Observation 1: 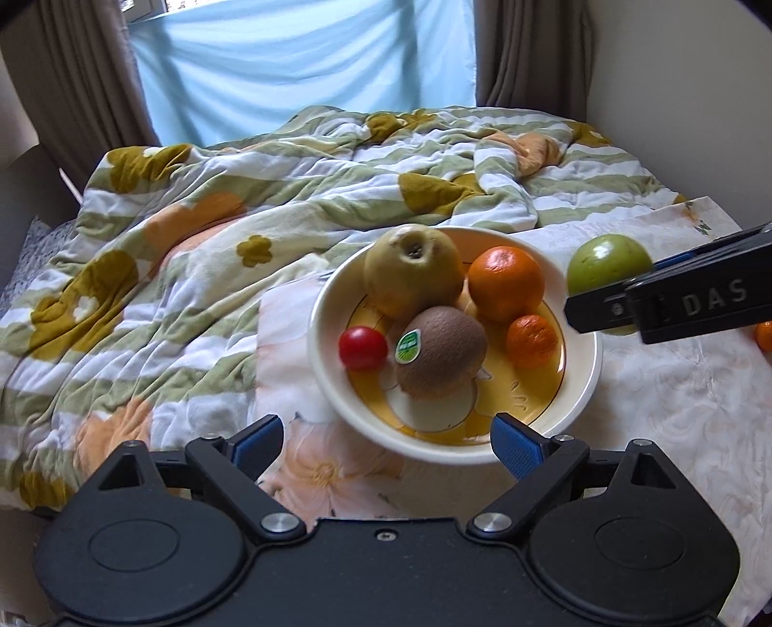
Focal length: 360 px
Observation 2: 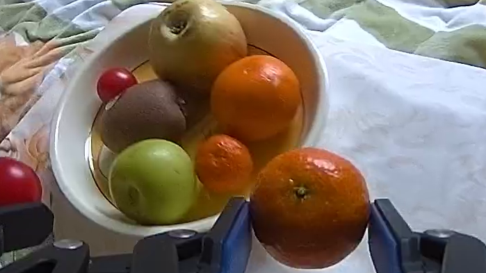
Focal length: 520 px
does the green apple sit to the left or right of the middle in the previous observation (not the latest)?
right
